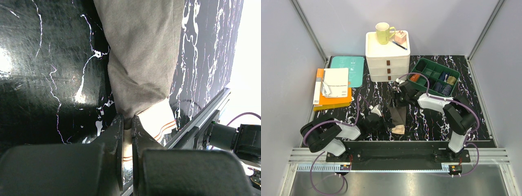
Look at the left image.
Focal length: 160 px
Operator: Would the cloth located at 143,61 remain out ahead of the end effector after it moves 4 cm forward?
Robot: no
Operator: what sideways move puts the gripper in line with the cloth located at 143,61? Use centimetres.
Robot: right: 1.1 cm
